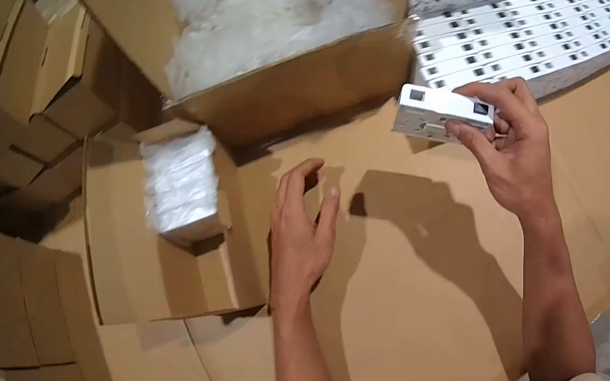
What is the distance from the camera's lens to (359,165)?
444mm

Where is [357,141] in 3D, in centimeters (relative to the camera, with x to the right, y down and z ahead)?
(7.3, -6.9, 45.2)

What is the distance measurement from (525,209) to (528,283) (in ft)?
0.34

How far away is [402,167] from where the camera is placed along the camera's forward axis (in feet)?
1.50

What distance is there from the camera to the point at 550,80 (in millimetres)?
367

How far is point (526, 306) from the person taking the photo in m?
0.28

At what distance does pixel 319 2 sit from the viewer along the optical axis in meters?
0.45

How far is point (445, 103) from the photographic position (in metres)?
0.26

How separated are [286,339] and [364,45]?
1.077 feet

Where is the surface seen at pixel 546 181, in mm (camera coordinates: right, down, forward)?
(203, -3, 226)

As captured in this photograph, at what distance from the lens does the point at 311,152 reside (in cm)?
45.3

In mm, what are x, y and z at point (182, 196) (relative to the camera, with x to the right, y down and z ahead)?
(-140, 10, 355)

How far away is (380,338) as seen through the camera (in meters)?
0.36

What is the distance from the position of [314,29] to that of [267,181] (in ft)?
0.68

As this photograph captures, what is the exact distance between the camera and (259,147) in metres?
0.46

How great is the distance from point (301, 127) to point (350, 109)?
7.4 centimetres

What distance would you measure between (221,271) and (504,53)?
1.598ft

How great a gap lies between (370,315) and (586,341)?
10.09 inches
